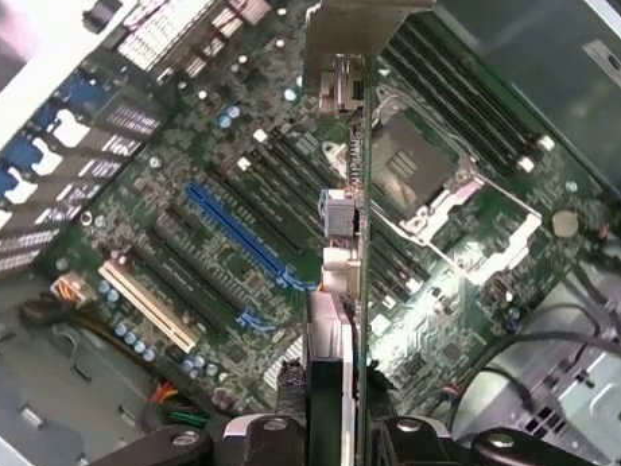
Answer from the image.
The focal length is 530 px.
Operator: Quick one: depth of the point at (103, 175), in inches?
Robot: 14.0 in.
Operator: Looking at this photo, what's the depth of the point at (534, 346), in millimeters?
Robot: 403 mm.
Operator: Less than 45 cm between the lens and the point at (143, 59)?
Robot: Yep.
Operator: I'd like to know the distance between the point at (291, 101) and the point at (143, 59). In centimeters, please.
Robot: 10.6 cm.
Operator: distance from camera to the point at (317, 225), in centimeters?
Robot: 37.9 cm.
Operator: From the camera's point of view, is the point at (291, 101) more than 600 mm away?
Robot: Nope.
